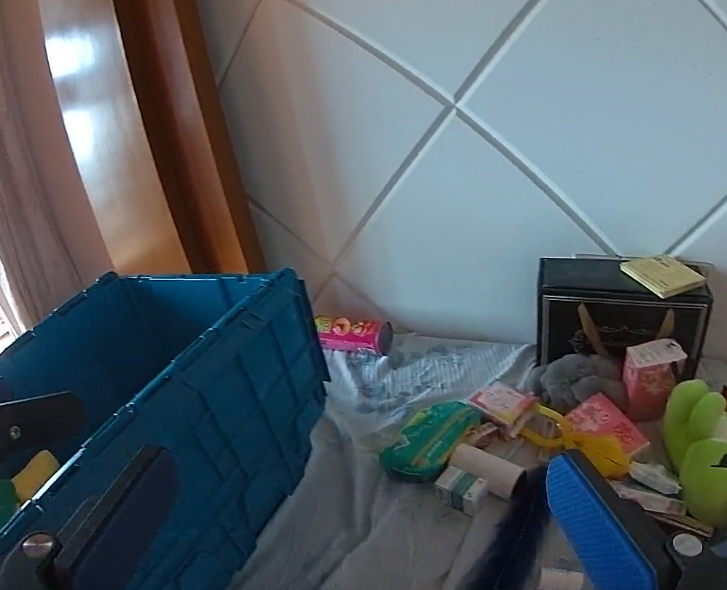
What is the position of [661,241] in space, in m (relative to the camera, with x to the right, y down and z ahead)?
(0.491, -0.096, 0.622)

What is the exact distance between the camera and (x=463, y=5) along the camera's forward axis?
0.580 meters

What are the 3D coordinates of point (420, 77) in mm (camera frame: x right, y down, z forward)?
(93, -357, 671)

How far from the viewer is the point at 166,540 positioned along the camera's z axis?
1.071 ft

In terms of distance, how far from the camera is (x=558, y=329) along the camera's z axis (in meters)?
0.640

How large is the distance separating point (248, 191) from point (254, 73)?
0.260 meters

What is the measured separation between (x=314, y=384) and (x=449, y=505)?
236mm

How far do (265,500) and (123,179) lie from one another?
0.748 metres

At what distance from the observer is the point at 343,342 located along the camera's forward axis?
2.860ft

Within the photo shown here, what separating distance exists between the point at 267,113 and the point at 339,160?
0.179 metres

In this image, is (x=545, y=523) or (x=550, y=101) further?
(x=550, y=101)

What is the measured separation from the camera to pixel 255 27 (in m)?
0.730

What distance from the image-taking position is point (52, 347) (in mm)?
581

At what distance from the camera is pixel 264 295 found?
0.486 meters

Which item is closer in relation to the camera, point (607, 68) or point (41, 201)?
point (607, 68)

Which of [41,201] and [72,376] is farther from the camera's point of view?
[41,201]

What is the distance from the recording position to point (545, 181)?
669 millimetres

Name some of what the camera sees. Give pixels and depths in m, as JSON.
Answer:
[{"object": "black gift box", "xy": [623, 309], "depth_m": 0.576}, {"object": "pink tube", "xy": [353, 335], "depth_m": 0.853}, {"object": "crate", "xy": [243, 382], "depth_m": 0.431}, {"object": "furry strip", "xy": [499, 572], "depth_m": 0.421}]
